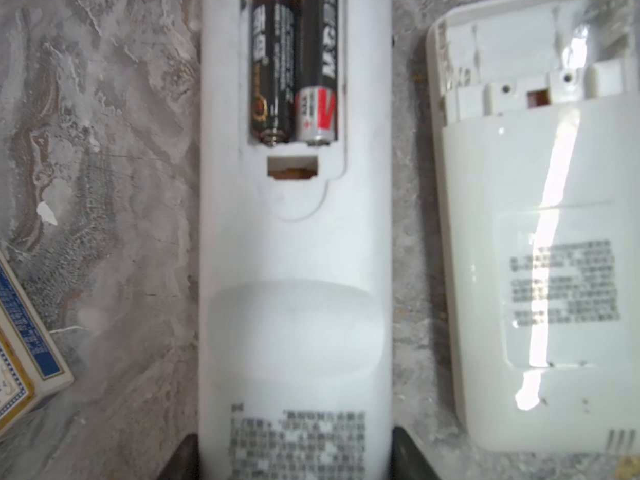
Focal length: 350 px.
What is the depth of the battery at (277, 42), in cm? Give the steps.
Actual size ≈ 1.1 cm
Opposite edges: (251, 42), (294, 42)
Size in the image = 294 − 251 = 43 px
Depth = focal length × actual size / size in the image = 350 × 1.1 / 43 = 9.0 cm
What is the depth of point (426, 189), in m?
0.12
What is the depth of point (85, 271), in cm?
15.2
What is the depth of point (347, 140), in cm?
8.4
